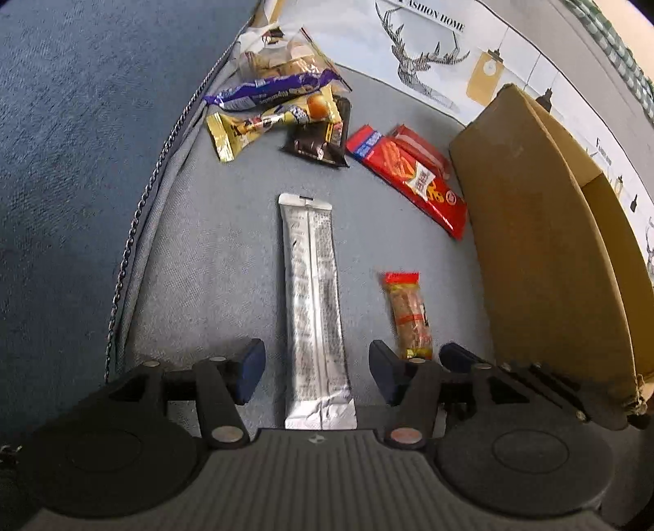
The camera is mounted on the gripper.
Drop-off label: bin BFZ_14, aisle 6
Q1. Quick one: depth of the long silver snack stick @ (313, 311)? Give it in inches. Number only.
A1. 7.3

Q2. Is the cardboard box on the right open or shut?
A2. The cardboard box is open.

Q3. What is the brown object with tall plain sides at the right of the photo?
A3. It is a cardboard box.

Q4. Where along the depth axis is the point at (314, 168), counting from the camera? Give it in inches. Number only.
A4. 9.8

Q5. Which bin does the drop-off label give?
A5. The label gives bin BFZ_14.

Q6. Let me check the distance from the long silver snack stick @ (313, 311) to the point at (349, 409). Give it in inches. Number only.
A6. 2.5

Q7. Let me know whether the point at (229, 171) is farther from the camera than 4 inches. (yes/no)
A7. Yes

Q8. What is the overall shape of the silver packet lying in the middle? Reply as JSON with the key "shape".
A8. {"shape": "long, narrow rectangle"}

